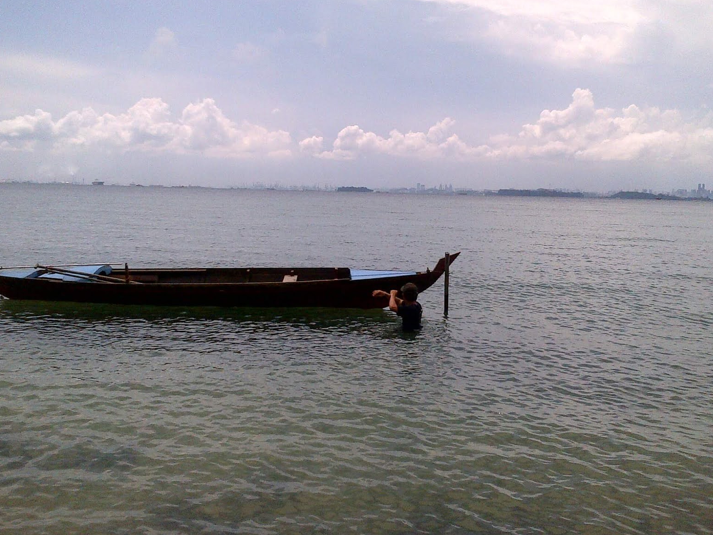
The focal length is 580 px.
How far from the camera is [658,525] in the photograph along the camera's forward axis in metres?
10.6

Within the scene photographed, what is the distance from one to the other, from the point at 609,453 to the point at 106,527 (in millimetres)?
10606

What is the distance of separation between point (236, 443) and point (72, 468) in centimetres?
336

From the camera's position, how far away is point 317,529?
34.7 ft

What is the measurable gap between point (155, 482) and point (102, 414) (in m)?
4.32

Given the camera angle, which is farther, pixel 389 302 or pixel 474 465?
pixel 389 302

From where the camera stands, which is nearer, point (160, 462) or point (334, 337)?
point (160, 462)

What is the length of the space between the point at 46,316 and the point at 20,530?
1821 cm

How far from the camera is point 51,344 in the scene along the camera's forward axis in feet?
73.6

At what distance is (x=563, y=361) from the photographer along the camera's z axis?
68.7 ft

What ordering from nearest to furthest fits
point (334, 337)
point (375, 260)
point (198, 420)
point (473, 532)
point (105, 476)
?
point (473, 532) < point (105, 476) < point (198, 420) < point (334, 337) < point (375, 260)

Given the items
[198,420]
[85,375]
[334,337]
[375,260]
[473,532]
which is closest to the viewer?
[473,532]

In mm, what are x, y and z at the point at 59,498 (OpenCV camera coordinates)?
(-5595, 4370, 11581)

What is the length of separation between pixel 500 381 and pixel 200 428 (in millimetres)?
9289

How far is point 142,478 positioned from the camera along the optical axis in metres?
12.3

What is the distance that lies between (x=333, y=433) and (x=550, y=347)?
38.9ft

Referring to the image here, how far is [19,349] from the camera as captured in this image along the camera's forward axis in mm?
21861

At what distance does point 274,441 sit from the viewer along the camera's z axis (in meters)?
14.1

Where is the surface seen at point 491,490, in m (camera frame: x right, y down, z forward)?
(2.74, 4.51, 11.75)

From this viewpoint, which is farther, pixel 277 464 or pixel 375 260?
pixel 375 260

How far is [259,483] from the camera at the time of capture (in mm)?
12102

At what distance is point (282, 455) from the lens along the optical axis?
1333 centimetres

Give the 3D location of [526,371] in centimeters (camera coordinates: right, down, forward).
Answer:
(582, 355, 1969)
